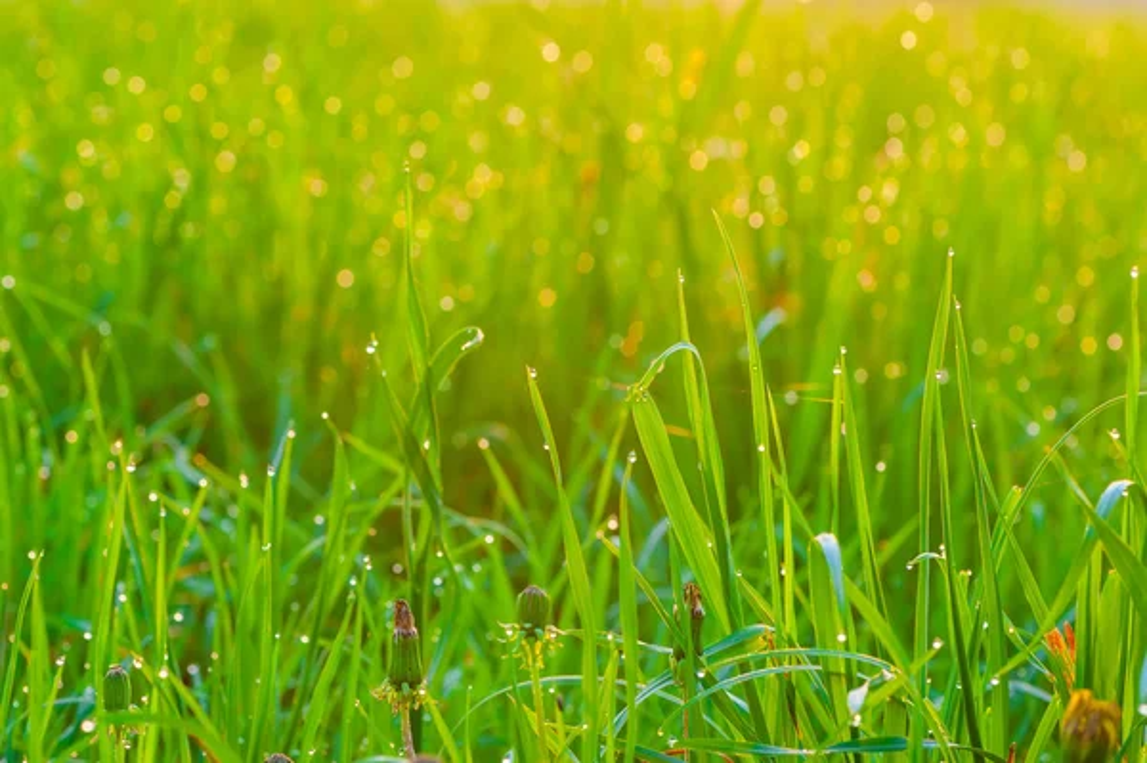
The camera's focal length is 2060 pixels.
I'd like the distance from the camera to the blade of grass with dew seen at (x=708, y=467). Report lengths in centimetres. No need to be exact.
73 centimetres
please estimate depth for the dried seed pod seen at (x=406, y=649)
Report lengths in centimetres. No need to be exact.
67 centimetres
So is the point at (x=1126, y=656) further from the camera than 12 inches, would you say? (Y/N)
Y
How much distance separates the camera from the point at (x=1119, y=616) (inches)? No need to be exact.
28 inches
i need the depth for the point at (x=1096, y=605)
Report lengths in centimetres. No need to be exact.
71 centimetres
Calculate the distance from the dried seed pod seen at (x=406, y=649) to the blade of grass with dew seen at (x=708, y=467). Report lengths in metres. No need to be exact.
0.13 metres
